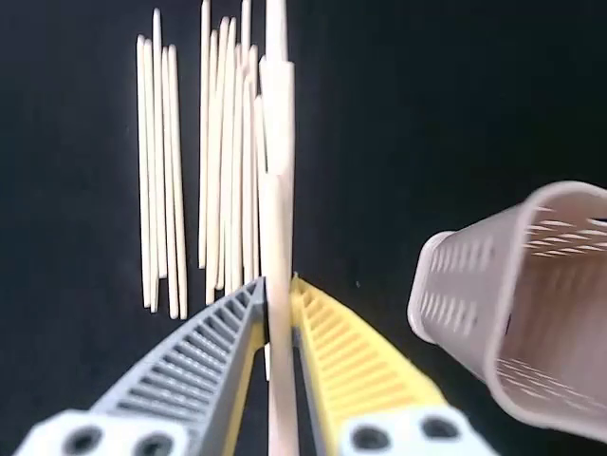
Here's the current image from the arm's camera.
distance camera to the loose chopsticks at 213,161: 32.0 centimeters
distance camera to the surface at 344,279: 29.9 centimeters
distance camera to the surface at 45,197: 33.1 centimeters
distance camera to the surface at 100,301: 31.4 centimeters
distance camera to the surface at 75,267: 32.0 centimeters
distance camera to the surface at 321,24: 32.8 centimeters
